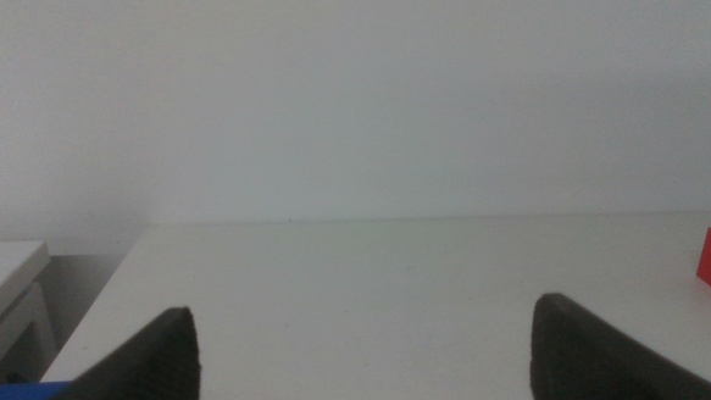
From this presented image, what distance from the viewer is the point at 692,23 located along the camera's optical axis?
0.590 meters

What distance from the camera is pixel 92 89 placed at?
0.595 metres

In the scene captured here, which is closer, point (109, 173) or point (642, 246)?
point (642, 246)

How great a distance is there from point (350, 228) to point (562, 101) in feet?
0.908

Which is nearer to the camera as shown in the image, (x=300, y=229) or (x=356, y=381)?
(x=356, y=381)

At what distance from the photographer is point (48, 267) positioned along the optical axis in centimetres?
67.4

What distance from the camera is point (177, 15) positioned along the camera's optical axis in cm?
57.0

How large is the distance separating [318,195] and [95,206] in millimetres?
261

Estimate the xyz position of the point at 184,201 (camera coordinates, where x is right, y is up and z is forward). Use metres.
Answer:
(-0.200, -0.002, 0.648)

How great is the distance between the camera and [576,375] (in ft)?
0.322

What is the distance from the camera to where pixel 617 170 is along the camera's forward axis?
0.649m

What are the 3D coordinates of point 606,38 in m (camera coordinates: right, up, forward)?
(0.267, 0.172, 0.593)

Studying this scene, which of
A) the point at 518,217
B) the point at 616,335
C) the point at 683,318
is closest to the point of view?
the point at 616,335

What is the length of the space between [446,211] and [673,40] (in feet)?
0.992

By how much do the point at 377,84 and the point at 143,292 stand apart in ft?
1.050

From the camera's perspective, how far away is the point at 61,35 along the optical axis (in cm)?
57.4

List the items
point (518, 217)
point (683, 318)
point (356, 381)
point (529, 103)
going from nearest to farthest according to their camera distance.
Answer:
1. point (356, 381)
2. point (683, 318)
3. point (529, 103)
4. point (518, 217)

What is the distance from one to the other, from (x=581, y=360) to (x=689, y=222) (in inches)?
25.59

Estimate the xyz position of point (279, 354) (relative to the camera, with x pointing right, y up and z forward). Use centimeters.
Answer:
(-6.0, -12.2, 43.6)

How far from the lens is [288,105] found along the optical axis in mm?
608

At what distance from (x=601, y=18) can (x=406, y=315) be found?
14.78 inches

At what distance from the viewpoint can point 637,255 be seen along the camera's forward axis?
575 millimetres

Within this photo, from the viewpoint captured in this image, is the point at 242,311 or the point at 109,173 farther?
the point at 109,173
